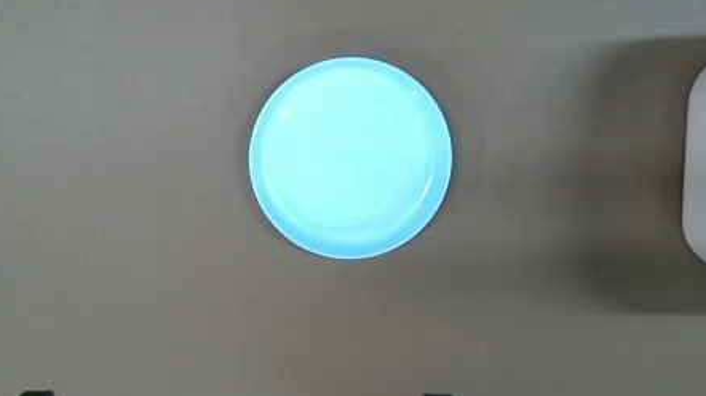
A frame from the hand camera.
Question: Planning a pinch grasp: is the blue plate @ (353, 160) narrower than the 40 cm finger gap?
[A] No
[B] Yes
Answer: [B] Yes

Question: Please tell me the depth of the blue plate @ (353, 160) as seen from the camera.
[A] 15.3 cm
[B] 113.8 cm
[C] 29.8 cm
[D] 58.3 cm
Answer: [D] 58.3 cm

